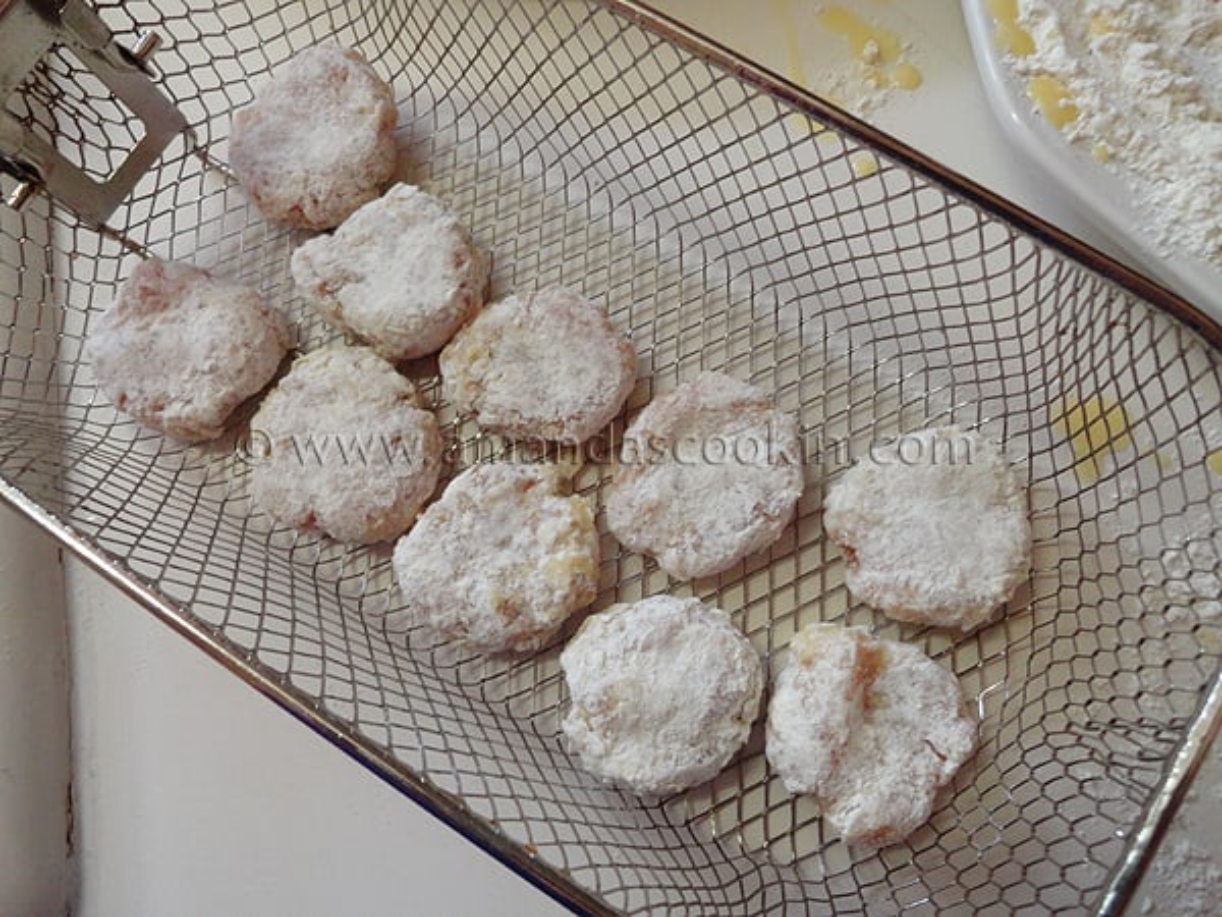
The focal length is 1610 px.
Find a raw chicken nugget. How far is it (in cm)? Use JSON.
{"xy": [866, 730], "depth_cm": 32.7}
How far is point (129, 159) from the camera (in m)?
0.39
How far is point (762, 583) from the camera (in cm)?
35.2
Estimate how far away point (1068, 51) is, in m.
0.36
